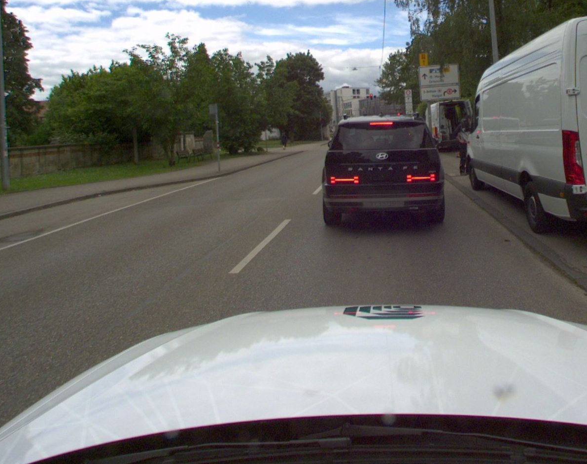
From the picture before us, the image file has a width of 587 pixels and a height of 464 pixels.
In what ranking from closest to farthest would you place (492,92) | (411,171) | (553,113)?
(553,113) < (411,171) < (492,92)

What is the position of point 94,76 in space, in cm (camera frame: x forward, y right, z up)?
(3231, -1268, 1006)

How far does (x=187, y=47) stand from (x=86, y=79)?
10.8 m

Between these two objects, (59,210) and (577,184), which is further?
(59,210)

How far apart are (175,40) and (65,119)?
10778mm

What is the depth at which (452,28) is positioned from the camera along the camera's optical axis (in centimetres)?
1923

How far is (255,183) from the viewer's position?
1518cm

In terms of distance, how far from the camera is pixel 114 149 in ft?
103

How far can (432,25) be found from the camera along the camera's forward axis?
23.7m

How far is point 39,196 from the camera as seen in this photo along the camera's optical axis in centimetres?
1574

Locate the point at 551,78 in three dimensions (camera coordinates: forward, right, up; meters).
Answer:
(4.84, 2.95, 1.67)

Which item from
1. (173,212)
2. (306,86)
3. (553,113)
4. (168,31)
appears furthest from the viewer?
(306,86)

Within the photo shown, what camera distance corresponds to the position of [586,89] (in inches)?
176

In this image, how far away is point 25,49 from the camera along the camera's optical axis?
51.2 meters

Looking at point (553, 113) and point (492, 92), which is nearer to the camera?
point (553, 113)

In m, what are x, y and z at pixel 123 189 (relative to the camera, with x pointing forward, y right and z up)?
(16.83, -5.35, 1.49)

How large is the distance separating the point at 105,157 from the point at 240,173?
501 inches

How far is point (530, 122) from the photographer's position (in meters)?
5.66

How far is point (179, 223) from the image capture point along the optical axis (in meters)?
9.11

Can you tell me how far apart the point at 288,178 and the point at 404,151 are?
9.18 meters

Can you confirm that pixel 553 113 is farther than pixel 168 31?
No

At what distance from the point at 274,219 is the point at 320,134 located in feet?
220

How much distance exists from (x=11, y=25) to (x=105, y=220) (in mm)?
50486
